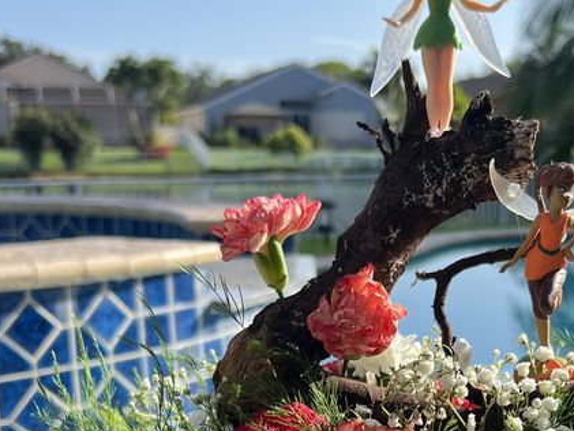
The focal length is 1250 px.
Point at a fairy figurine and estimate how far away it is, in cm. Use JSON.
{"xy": [436, 21], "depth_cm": 59.4}
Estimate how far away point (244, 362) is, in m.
0.562
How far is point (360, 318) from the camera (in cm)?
51.6
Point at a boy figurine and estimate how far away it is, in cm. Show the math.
Position in the image: (550, 243)
Edge pixels: (539, 343), (562, 164)
Apparent size = sqrt((562 - 539)**2 + (343 - 164)**2) = 180 px
True size ~ 8.1 cm
Depth = focal length * true size / apparent size = 1250 * 8.1 / 180 = 56.2 cm
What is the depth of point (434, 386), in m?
0.529
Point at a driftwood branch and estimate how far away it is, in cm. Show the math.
Position in the image: (383, 231)
Edge pixels: (222, 397), (495, 116)
Apparent size = sqrt((495 - 222)**2 + (397 - 116)**2) = 392 px
True size ~ 17.6 cm
Depth = focal length * true size / apparent size = 1250 * 17.6 / 392 = 56.1 cm
